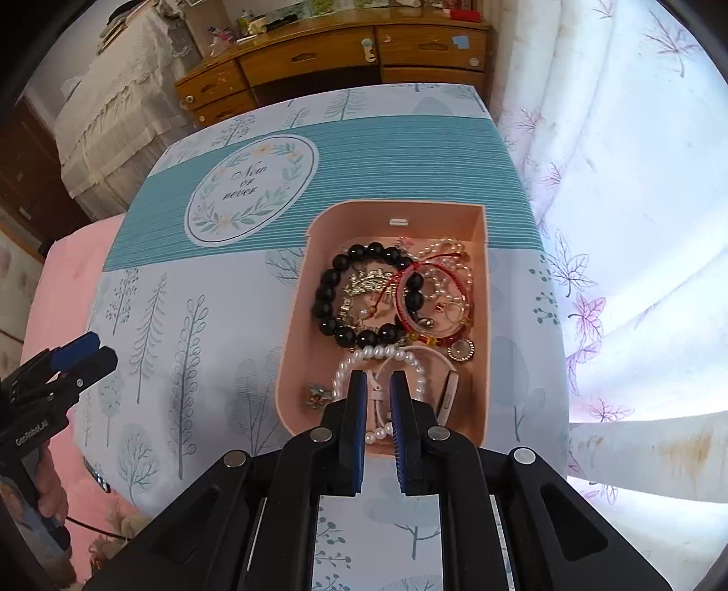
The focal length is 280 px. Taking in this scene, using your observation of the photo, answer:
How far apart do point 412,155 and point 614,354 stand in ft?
1.014

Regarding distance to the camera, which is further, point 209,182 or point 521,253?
point 209,182

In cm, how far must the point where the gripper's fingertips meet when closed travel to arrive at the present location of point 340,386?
7.3

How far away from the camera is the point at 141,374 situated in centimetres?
23.3

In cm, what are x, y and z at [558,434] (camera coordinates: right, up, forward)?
(14.1, -9.4, 16.7)

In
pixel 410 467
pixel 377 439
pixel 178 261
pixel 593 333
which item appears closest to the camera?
pixel 410 467

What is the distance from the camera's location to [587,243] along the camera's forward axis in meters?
0.278

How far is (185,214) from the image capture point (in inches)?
12.28

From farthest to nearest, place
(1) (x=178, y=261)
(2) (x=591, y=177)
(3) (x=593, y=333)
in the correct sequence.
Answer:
(3) (x=593, y=333) > (1) (x=178, y=261) > (2) (x=591, y=177)

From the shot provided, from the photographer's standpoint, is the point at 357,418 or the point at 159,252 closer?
the point at 357,418

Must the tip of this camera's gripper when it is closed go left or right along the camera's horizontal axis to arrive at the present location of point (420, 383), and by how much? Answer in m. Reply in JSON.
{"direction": "right", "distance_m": 0.030}

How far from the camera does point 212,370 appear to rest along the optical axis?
0.223 meters

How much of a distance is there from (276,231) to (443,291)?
17.8 cm

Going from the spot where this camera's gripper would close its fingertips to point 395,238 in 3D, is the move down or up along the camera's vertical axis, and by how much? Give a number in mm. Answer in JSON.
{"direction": "up", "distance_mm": 102}

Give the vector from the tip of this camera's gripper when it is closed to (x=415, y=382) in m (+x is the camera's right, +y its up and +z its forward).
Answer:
(0.027, -0.013, 0.063)

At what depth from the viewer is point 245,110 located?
814mm

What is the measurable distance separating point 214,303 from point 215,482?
0.770 ft

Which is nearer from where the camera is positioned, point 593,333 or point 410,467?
point 410,467

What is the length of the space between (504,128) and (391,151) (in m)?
0.457

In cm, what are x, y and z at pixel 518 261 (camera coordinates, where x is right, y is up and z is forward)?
(12.6, 4.5, 22.1)

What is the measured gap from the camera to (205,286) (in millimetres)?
258

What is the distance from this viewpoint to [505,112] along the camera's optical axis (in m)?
0.484

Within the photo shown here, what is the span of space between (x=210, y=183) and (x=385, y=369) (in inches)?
14.45

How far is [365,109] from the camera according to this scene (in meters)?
0.338

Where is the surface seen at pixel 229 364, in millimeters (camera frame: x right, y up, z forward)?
(-132, -46, 223)

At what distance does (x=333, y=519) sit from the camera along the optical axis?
0.167 meters

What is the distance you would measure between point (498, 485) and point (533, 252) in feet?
0.719
